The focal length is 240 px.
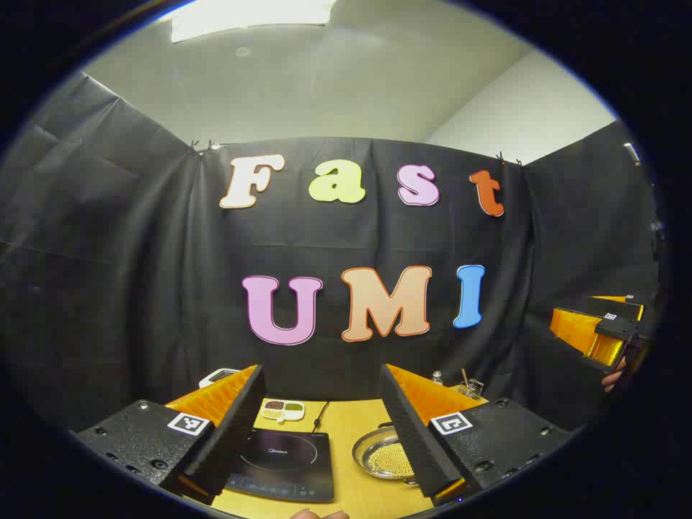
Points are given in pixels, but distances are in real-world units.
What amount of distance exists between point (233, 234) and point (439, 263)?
0.783m

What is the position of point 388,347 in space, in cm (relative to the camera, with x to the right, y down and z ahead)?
(16.5, 36.4, 78.5)

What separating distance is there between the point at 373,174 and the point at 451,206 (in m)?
0.348

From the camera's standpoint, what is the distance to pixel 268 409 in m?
0.617

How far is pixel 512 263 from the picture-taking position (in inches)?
32.76

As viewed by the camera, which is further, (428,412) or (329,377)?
(329,377)

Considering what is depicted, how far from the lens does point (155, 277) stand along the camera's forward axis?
639mm

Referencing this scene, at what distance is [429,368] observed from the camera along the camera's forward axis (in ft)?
2.623

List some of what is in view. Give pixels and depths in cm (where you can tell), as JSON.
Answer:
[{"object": "cooktop", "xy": [282, 465]}, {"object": "pot", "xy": [384, 454]}, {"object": "small white dish", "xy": [282, 409], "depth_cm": 62.7}, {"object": "tabletop", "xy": [350, 424], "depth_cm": 57.0}]

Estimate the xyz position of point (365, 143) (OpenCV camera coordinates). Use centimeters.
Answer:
(9.8, -57.2, 88.3)

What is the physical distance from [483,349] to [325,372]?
686 millimetres

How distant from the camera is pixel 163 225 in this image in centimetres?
68.9

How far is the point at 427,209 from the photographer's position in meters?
0.842

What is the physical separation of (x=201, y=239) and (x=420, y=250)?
0.835 m

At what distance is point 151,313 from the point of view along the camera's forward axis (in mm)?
599

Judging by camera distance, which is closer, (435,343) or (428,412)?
(428,412)

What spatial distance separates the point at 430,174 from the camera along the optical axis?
86.0 cm

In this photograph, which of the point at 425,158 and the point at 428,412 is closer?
the point at 428,412
